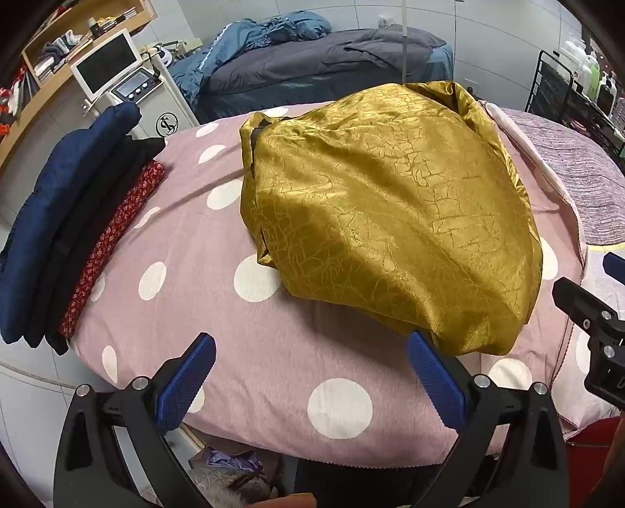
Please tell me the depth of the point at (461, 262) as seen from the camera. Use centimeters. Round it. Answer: 16cm or so.
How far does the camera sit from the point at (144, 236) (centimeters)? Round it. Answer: Depth: 40cm.
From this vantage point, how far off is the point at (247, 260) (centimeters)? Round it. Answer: Depth: 33cm.
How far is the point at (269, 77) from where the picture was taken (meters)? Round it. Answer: Maybe 0.86m.
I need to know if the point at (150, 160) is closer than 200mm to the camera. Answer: no
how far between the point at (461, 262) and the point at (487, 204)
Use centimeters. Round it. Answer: Just about 7cm.
